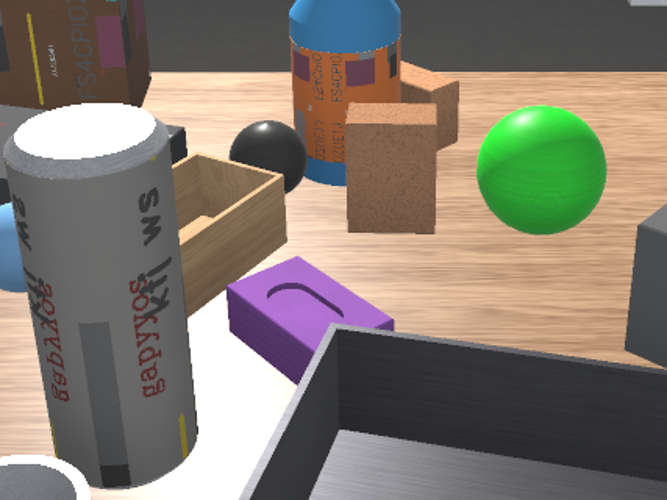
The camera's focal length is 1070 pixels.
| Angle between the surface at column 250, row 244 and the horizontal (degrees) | 90 |
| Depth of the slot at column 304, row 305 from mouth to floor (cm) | 0.3 |
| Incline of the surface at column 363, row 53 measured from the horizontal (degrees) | 89 |
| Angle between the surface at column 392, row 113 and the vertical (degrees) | 90 |
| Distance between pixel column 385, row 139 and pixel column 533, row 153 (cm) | 7.4 |
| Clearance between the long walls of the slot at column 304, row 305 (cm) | 2.0 |
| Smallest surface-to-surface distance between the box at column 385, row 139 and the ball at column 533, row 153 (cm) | 2.1 |
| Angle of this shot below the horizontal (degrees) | 31 |
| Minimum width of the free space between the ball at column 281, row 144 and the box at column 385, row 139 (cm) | 2.8 |
